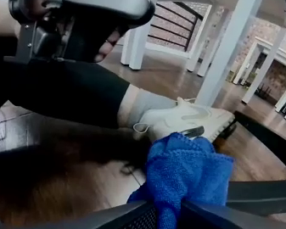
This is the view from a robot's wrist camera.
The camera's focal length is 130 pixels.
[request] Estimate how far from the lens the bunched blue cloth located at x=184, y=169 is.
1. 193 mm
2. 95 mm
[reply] 2.
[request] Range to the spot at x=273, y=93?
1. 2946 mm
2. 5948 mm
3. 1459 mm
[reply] 3.
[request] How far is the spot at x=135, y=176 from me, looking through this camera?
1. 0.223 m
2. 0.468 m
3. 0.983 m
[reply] 1.
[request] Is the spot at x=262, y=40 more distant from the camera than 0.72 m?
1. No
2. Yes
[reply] 2.
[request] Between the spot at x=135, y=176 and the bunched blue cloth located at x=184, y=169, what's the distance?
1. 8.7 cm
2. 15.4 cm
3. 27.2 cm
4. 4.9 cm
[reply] 2.
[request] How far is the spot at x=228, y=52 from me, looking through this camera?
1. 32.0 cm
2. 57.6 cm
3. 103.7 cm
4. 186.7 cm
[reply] 1.
